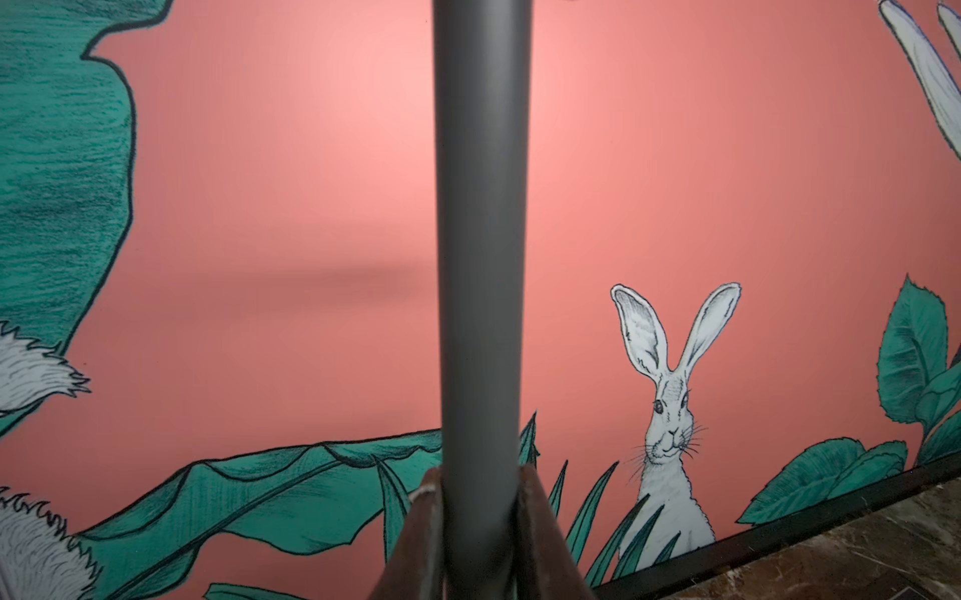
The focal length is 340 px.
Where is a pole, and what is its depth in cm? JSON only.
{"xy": [482, 30], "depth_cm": 5.1}
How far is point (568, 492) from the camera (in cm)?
32.9
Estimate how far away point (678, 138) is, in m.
0.300
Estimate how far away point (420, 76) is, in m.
0.229
